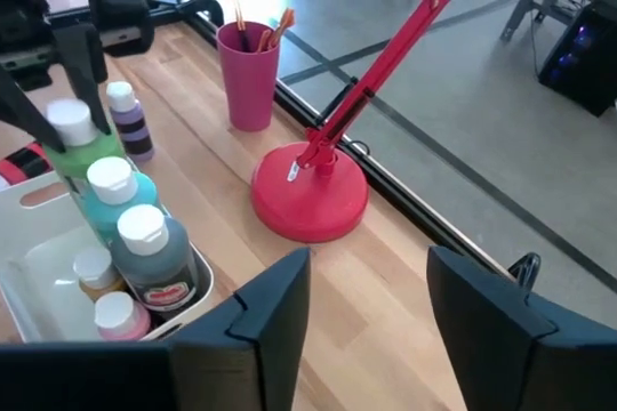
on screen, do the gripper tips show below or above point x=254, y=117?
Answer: below
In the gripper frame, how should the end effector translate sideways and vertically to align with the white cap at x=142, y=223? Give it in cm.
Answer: left 13.8 centimeters, then down 4.0 centimeters
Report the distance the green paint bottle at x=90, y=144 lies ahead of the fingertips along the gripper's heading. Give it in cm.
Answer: 16.7 centimeters
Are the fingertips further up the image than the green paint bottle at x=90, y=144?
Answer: no
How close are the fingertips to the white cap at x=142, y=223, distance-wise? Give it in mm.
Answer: 188 millimeters
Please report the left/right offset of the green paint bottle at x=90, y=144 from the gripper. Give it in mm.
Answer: left 192 millimeters
